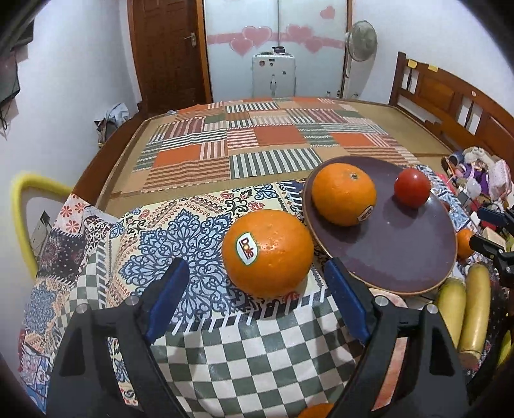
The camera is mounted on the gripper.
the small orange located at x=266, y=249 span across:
62 mm
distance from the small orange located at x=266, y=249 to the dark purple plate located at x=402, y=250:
146 mm
